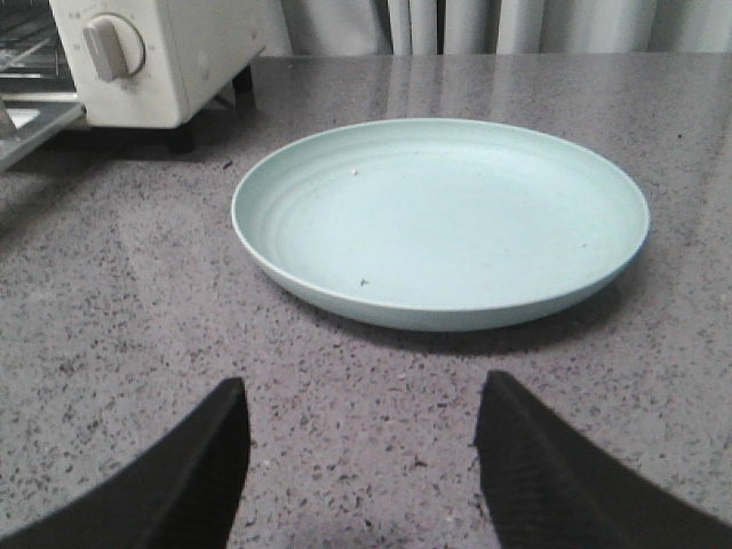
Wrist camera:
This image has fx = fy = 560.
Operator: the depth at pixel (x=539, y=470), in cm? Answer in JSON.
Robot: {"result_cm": 8.5}
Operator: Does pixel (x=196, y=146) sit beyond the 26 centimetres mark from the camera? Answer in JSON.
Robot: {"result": true}
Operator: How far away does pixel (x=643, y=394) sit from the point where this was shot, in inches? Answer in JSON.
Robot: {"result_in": 8.0}
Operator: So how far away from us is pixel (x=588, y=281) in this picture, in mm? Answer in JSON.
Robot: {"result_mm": 213}
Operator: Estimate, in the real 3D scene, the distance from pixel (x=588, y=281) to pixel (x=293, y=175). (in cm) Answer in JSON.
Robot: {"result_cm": 18.3}
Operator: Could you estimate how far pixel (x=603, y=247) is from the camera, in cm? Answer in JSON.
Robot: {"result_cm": 27.0}
